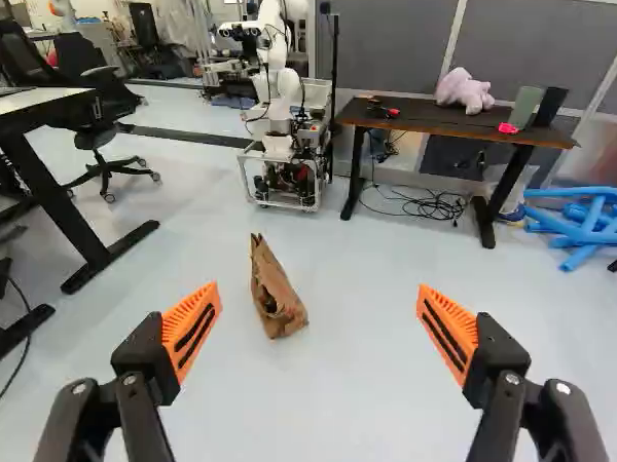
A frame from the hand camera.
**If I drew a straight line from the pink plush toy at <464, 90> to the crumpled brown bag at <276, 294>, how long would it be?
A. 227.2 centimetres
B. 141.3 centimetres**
B

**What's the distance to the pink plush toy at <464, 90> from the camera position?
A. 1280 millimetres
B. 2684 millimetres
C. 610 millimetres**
A

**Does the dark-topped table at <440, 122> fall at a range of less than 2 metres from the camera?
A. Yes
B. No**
A

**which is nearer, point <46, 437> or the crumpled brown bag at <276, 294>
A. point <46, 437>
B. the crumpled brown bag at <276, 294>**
A

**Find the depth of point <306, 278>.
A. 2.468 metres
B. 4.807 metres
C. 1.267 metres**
C

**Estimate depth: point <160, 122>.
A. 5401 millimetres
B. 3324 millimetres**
B

